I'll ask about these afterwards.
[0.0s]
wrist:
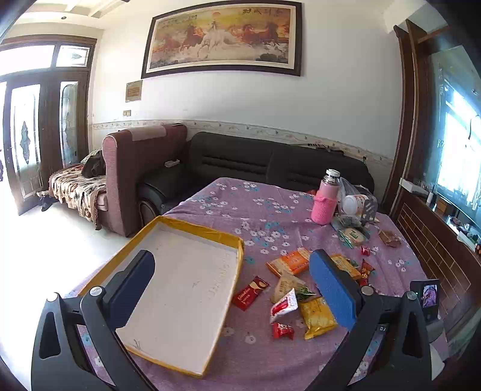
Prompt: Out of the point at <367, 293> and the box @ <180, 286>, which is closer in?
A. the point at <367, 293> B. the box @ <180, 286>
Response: A.

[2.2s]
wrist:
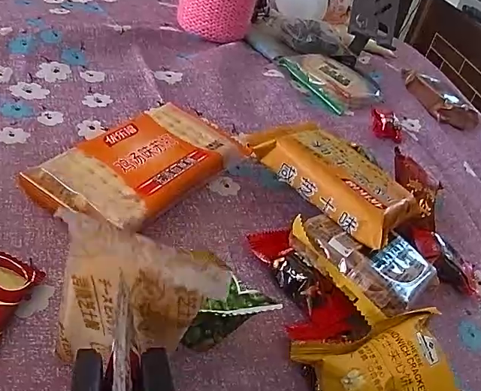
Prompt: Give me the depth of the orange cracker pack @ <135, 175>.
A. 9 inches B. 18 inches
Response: A.

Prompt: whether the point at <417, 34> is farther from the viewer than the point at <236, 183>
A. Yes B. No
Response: A.

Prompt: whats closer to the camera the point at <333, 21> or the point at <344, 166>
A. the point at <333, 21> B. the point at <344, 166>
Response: B.

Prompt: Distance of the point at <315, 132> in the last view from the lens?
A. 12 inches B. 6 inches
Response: A.

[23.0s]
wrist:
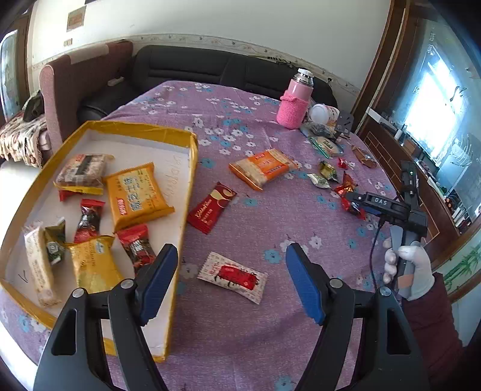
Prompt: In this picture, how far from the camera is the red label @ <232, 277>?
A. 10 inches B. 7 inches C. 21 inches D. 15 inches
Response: B.

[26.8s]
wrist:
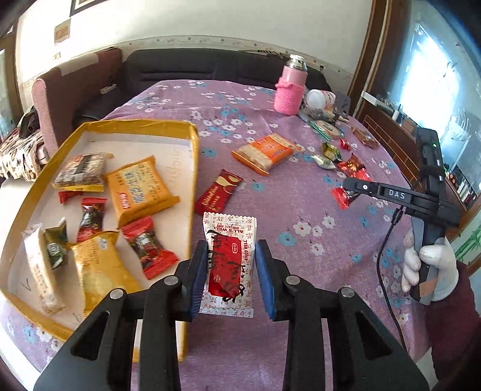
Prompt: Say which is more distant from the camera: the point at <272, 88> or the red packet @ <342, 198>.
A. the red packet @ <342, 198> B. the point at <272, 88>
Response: B.

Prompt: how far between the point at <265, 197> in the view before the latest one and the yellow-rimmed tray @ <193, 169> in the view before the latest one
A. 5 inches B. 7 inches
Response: A.

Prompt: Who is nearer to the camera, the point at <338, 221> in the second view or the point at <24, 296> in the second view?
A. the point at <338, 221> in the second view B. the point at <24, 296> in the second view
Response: B.

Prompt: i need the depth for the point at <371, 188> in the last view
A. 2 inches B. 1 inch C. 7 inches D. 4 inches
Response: C.

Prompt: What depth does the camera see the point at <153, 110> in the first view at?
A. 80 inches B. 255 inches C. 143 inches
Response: A.

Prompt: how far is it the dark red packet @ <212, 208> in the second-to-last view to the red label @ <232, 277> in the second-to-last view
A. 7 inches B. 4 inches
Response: B.

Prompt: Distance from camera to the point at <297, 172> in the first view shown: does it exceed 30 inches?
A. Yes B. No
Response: A.

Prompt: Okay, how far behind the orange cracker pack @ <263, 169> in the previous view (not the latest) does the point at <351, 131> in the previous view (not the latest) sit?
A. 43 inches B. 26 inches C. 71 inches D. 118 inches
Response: A.

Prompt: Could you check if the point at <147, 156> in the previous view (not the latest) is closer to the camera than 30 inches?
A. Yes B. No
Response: A.

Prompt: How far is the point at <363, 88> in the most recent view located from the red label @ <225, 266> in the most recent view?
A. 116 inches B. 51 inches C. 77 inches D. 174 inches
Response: C.

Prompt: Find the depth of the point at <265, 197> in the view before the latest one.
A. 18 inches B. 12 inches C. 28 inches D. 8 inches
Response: B.

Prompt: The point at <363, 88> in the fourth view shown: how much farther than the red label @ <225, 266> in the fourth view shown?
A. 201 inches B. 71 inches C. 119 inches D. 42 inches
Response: D.

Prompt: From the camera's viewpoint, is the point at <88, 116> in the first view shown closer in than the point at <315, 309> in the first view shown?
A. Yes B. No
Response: B.

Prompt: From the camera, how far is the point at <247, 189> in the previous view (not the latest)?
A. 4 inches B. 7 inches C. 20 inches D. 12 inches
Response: D.

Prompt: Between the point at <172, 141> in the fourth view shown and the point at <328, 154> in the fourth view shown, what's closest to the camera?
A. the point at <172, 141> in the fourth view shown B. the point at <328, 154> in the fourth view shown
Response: A.

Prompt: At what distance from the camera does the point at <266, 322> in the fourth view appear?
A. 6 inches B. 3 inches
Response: A.

